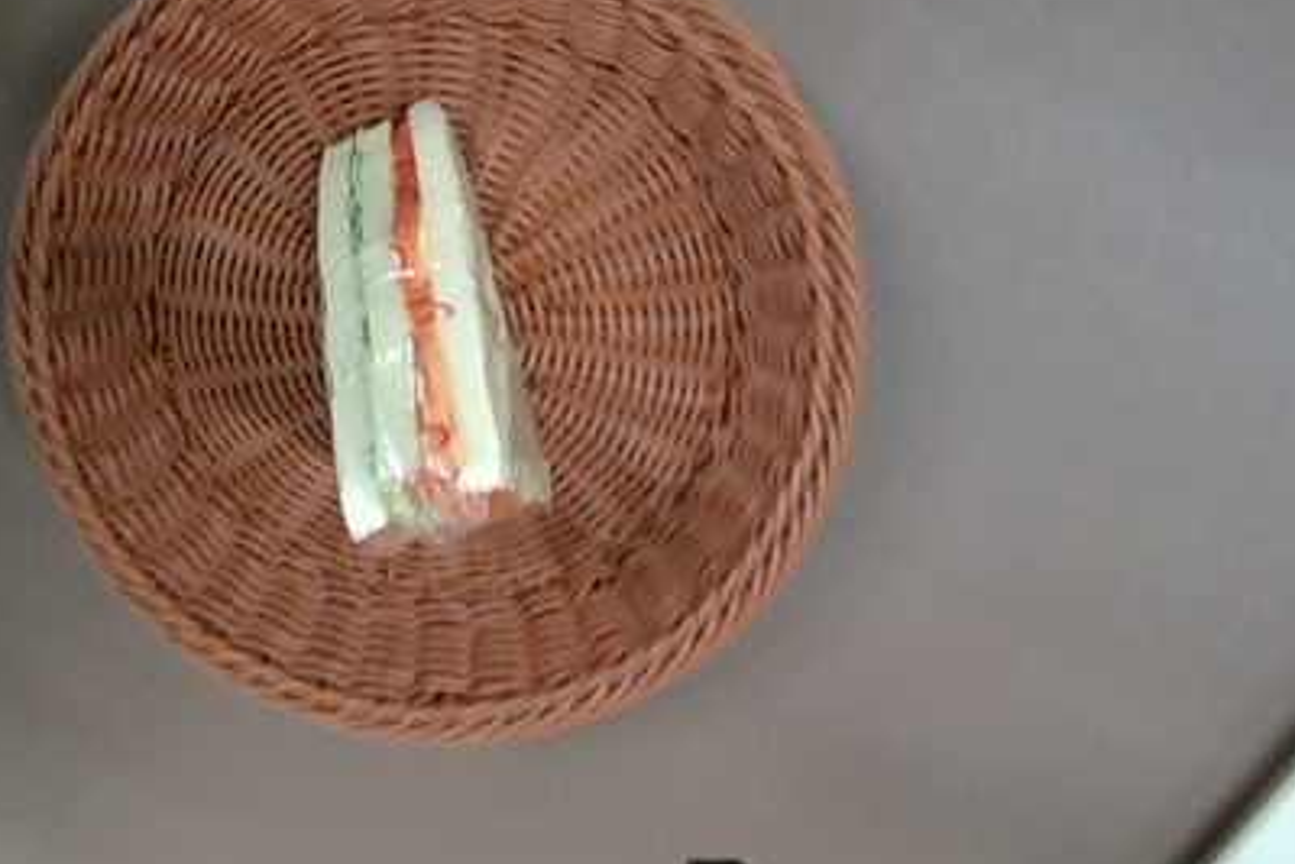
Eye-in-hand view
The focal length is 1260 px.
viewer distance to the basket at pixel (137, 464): 46.6 cm.
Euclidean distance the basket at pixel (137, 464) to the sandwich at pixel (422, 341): 15.3 cm.
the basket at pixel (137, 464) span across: 28.7 cm.
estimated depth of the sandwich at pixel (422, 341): 37.1 cm.
